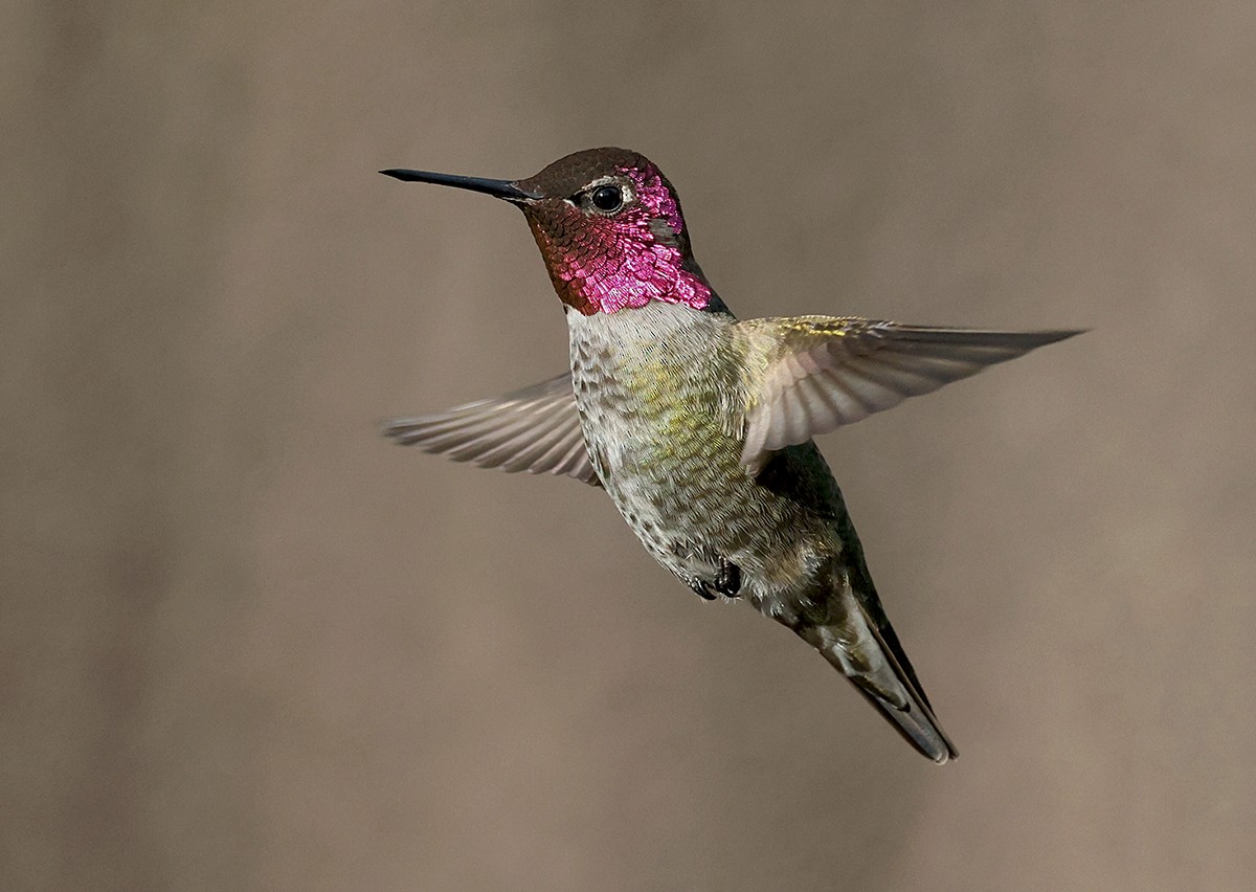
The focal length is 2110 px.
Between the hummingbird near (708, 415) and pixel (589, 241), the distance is 26 millimeters.
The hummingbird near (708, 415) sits 258 millimeters from the camera.
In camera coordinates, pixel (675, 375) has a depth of 257 millimeters.
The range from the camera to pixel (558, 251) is 257 millimeters.
